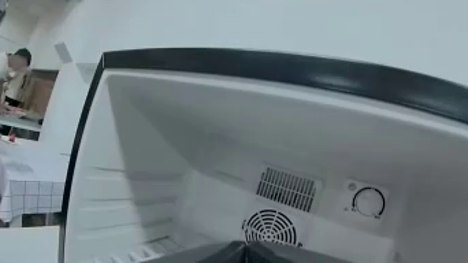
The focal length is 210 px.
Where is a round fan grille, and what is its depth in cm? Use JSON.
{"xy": [273, 228], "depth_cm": 30.4}
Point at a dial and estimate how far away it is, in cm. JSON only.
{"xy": [368, 202], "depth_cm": 26.0}
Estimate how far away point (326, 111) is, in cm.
11.3
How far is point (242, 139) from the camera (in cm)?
34.3
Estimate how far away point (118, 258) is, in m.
0.246
